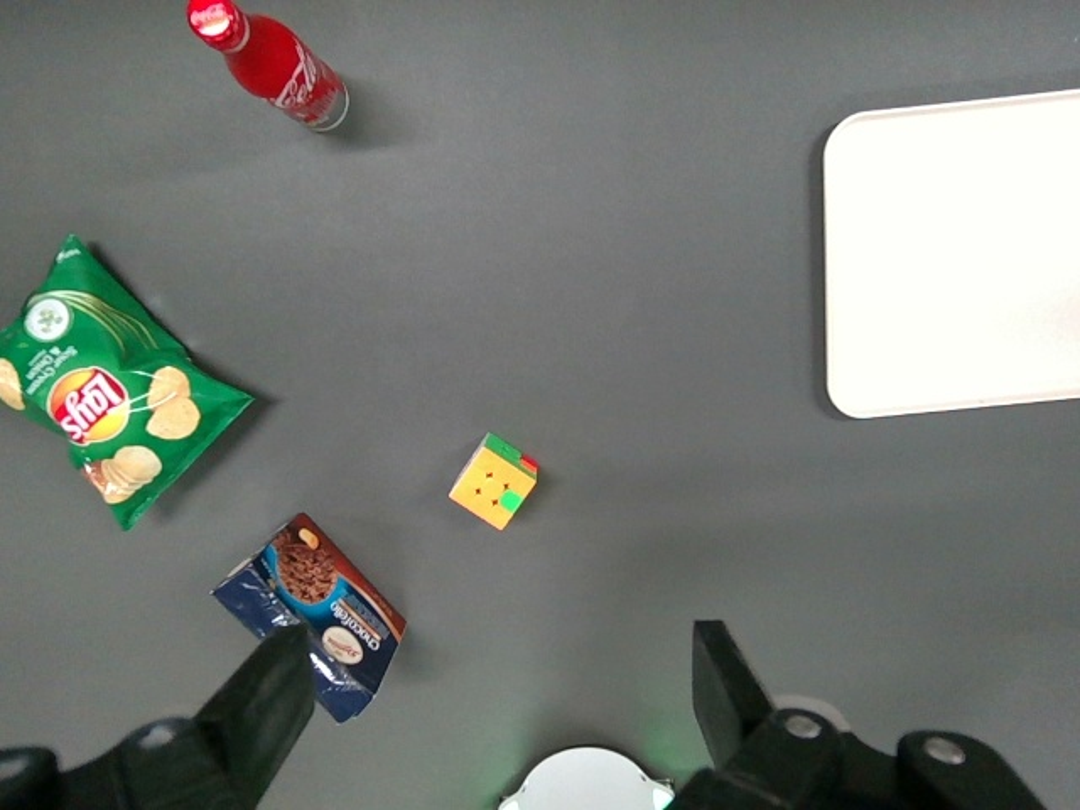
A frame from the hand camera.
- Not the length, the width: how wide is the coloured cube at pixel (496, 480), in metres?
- about 0.051 metres
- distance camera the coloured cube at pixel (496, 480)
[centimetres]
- about 49.6 centimetres
